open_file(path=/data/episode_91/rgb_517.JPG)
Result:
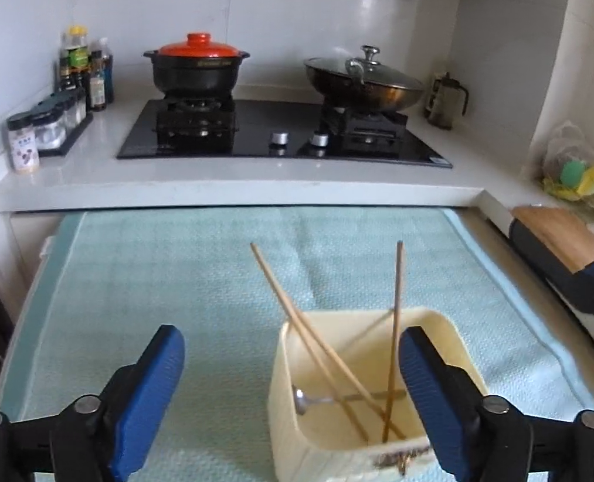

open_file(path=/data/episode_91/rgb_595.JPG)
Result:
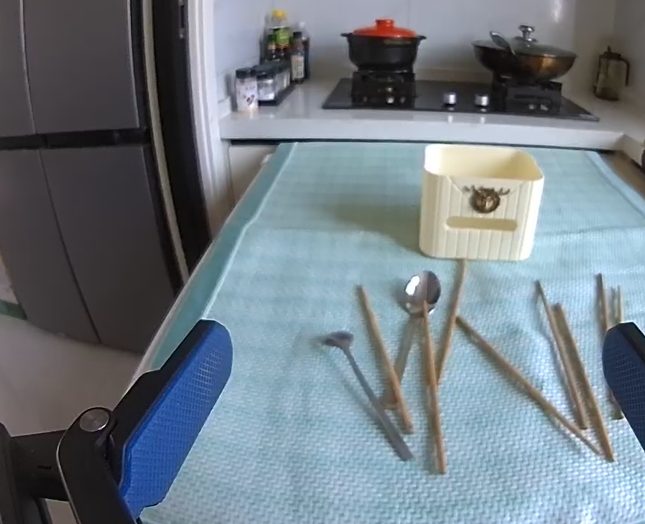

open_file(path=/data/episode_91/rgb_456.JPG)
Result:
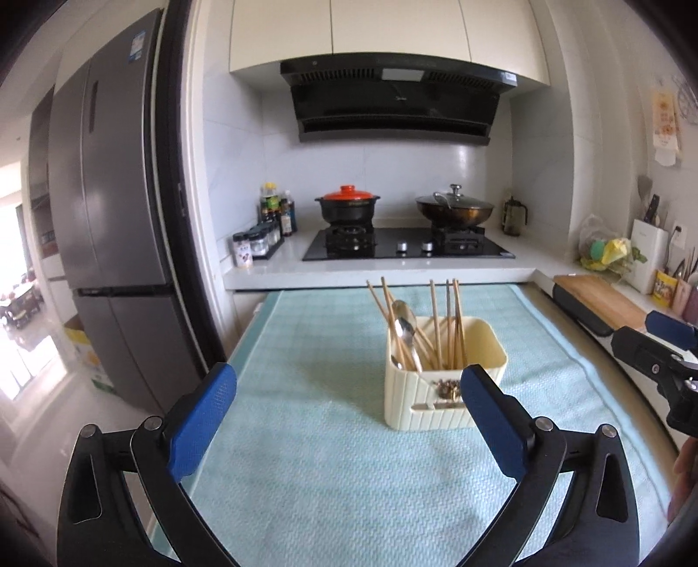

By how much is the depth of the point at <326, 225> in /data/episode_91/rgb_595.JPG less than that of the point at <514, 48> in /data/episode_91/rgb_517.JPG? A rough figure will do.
11 centimeters.

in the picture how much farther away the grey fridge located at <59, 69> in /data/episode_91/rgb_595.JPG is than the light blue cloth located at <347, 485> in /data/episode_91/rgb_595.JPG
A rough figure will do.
64 centimeters.

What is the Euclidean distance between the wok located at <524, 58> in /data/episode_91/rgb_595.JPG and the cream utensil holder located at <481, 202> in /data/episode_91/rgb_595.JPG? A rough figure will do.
73 centimeters.

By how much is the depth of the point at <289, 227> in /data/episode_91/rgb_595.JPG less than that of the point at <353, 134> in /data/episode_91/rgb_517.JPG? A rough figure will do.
15 centimeters.

